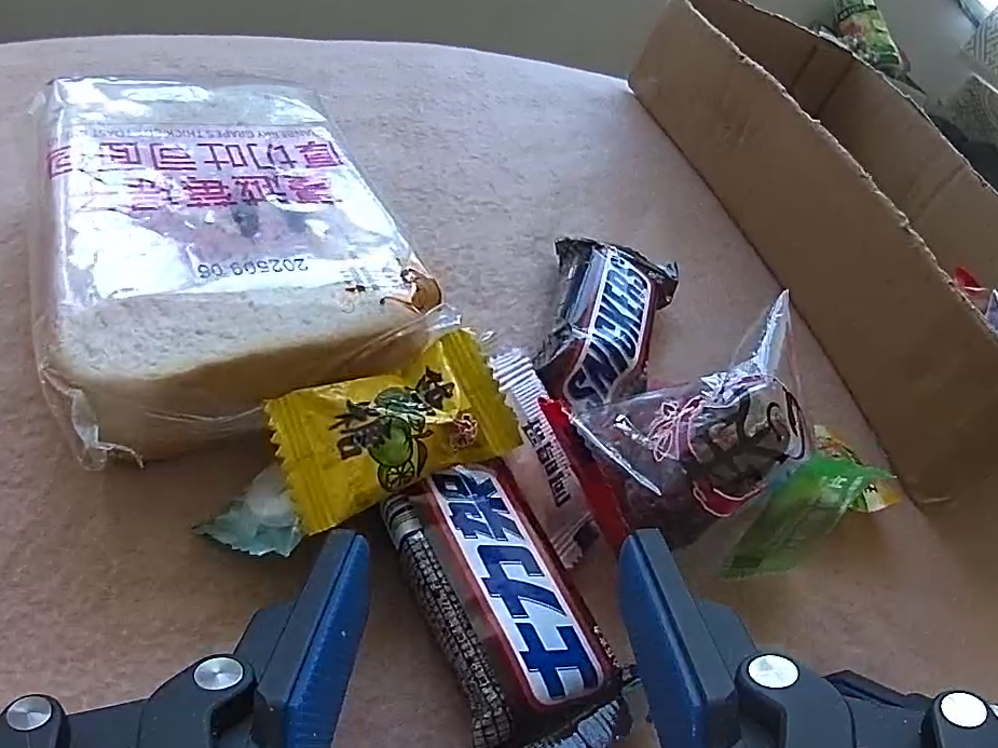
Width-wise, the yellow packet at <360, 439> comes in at 23mm.
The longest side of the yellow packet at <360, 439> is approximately 46mm.
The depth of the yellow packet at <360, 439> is 126mm.
